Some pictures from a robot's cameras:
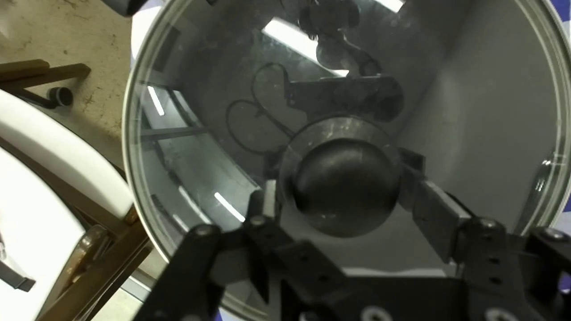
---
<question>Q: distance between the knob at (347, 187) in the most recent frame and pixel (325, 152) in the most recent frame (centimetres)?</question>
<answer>1.8cm</answer>
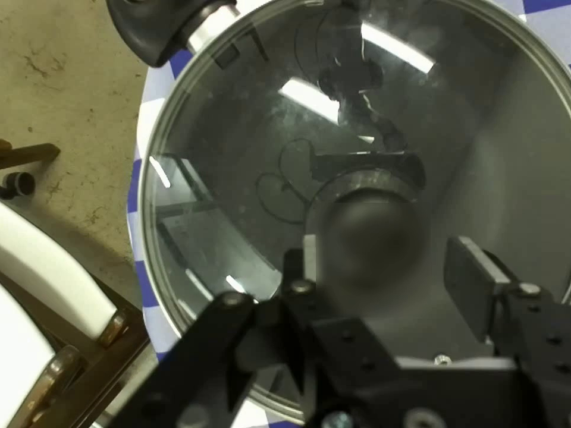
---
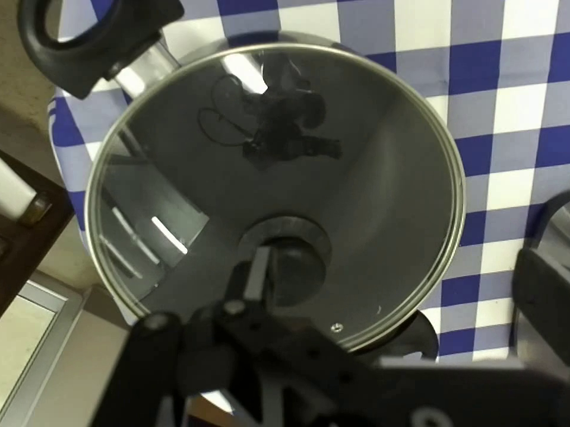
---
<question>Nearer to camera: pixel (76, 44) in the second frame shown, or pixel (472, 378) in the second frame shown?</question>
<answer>pixel (472, 378) in the second frame shown</answer>
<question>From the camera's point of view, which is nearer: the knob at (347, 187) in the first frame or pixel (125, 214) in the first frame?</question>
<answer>the knob at (347, 187) in the first frame</answer>
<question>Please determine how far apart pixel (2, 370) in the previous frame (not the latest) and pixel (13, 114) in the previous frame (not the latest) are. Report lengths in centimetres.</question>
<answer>81.6cm</answer>
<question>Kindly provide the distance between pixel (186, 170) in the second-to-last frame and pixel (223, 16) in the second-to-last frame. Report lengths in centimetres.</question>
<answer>8.9cm</answer>
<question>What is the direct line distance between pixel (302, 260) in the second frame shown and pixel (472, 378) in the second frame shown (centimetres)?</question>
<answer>7.1cm</answer>
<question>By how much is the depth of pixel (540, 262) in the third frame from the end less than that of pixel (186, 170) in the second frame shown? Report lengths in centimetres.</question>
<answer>12.6cm</answer>
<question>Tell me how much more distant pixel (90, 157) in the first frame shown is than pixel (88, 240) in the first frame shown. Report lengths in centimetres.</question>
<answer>17.9cm</answer>
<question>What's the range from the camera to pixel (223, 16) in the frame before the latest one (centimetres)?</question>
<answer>24.5cm</answer>
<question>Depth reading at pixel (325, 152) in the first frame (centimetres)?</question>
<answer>14.5cm</answer>
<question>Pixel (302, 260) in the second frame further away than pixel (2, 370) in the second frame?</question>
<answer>no</answer>
